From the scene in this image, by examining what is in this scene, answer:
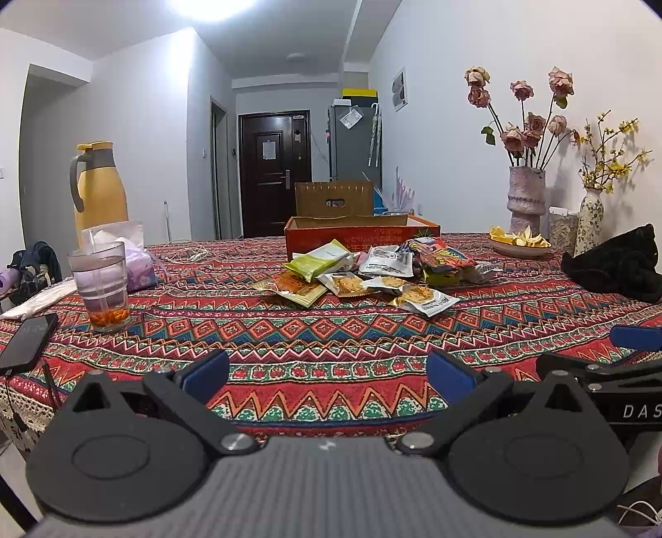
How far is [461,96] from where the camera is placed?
132.6cm

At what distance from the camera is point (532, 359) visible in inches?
9.91

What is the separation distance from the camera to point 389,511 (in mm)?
39

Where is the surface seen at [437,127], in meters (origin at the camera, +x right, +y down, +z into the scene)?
(0.677, -0.932, 1.702)

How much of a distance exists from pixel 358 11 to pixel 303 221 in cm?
262.6

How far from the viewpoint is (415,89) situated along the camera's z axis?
1.938 m

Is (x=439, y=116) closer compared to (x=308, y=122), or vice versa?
(x=439, y=116)

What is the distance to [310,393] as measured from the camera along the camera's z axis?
9.20 inches

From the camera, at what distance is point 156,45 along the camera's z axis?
7.153ft

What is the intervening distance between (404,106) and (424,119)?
1.537 ft

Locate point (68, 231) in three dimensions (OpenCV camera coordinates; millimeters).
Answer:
(-3048, -516, 2631)

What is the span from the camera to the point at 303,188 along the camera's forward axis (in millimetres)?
1485

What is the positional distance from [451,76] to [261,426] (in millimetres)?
1846

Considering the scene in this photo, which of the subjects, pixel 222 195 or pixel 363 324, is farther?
pixel 222 195

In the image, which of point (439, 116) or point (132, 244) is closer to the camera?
point (132, 244)

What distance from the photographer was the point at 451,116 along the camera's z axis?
1494mm

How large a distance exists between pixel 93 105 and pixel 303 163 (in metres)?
3.349

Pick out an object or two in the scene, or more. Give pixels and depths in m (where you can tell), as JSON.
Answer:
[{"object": "black garment", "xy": [616, 269]}, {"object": "tissue pack", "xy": [137, 265], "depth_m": 0.462}, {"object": "green packet", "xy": [320, 262], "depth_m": 0.494}, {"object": "yellow jug", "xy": [99, 186], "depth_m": 0.515}, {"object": "straw", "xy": [99, 285], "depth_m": 0.308}, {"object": "phone", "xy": [27, 341]}]
